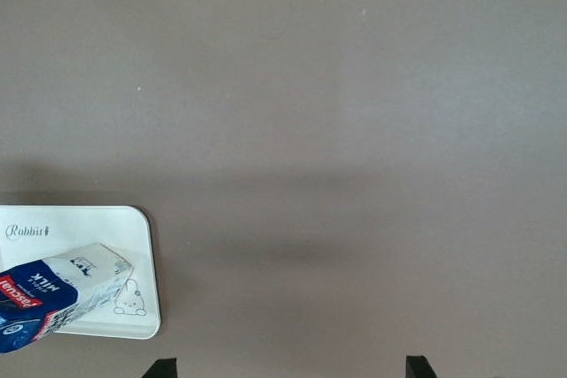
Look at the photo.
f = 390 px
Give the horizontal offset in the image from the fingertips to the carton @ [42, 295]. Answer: It comes to 0.321m left.
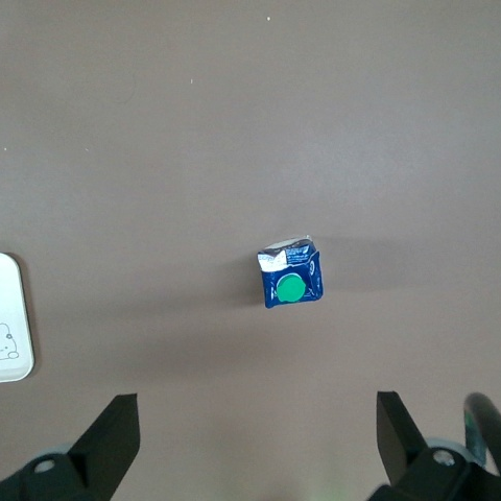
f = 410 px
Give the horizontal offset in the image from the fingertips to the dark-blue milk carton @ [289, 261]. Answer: It comes to 0.020m right.
